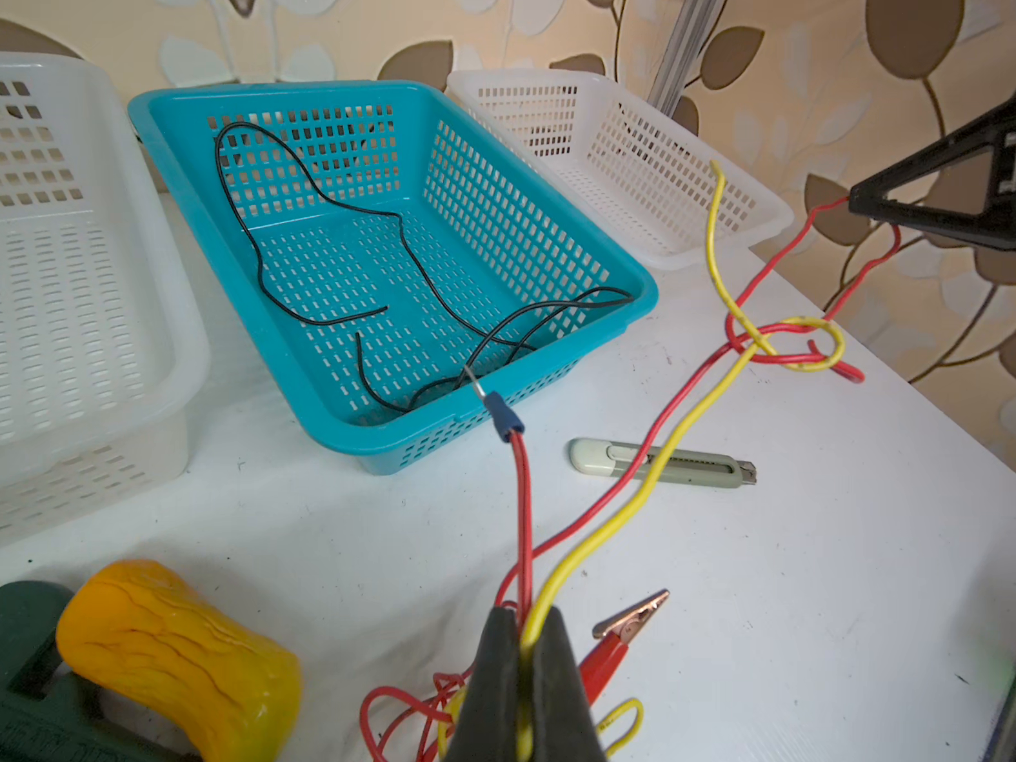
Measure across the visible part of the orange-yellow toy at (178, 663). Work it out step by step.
True size ≈ 11.2 cm
Endpoints: (77, 594), (287, 738)
Size in the image = √((287 - 77)² + (738 - 594)²) = 255 px
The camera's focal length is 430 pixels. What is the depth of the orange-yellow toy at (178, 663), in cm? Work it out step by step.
Distance from the camera = focal length · true size / size in the image = 430 · 11.2 / 255 = 18.9 cm
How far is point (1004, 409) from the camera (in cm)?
50.6
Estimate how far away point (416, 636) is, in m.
0.25
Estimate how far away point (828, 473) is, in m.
0.40
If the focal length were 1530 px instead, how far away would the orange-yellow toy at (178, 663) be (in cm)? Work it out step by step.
Distance from the camera = focal length · true size / size in the image = 1530 · 11.2 / 255 = 67.2 cm
